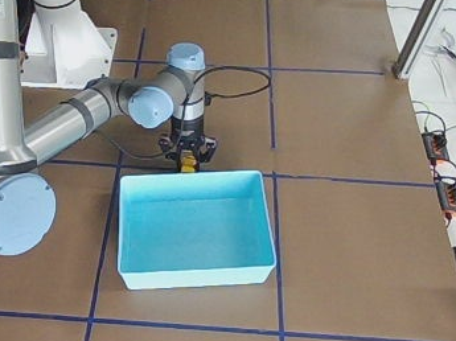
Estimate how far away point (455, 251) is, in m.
1.14
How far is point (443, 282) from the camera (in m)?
1.07
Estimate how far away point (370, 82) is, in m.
1.44
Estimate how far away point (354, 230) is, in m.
1.15
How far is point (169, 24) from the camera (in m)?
1.59
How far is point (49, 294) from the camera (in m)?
1.06
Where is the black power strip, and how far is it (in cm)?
(448, 190), 128.5 cm
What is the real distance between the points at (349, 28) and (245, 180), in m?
0.77
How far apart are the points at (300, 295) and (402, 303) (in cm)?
21.6
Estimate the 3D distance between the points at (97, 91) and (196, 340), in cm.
54.0
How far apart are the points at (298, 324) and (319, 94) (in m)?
0.69
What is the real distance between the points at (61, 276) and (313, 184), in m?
0.65
